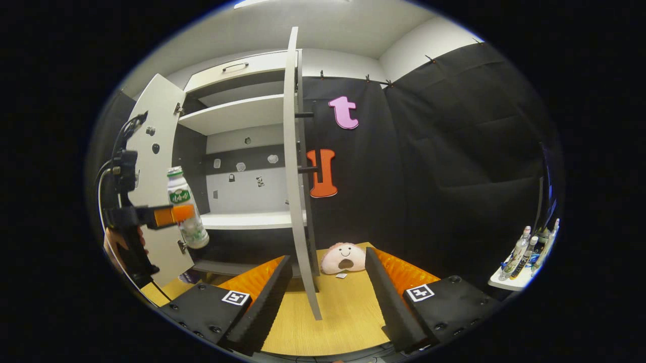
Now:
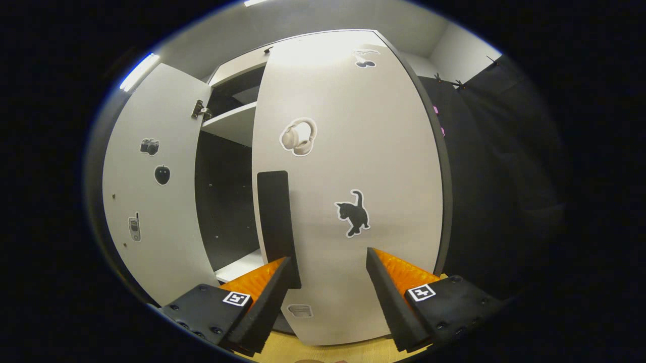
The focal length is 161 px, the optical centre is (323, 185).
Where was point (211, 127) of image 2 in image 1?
[184, 121]
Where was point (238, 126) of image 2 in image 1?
[202, 121]
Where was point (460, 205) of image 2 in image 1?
[371, 180]
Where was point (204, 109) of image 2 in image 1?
[180, 108]
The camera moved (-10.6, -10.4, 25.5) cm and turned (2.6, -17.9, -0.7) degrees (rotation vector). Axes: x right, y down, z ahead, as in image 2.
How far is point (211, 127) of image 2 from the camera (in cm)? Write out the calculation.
In image 1: (184, 121)
Lens distortion: too large to triangulate
Depth by eye ≈ 31.9 cm
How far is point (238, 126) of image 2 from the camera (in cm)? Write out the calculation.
In image 1: (202, 121)
Lens distortion: too large to triangulate
Depth by eye ≈ 35.4 cm
